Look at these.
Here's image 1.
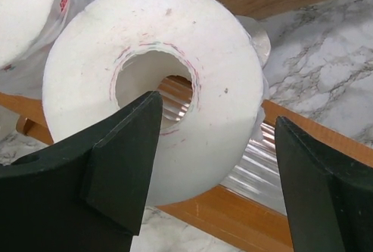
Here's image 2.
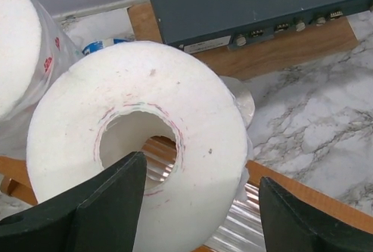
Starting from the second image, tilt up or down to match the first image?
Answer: Down
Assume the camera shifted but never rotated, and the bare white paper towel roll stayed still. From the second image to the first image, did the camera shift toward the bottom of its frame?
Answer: Yes
